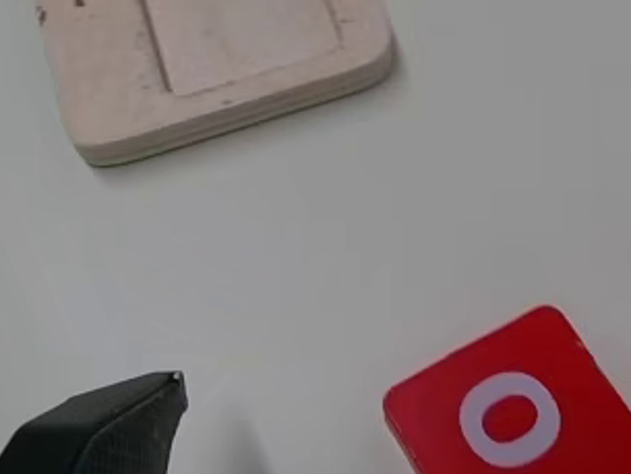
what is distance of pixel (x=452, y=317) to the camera 13.0 centimetres
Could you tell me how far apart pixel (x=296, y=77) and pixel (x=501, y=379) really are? 6.6 centimetres
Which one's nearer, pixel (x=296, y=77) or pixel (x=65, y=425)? Pixel (x=65, y=425)
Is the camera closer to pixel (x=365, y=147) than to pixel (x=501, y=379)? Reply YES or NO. NO
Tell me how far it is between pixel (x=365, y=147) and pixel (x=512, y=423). 5.8 centimetres
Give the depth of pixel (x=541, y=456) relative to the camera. 10.8 centimetres
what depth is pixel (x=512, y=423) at 11.1 centimetres
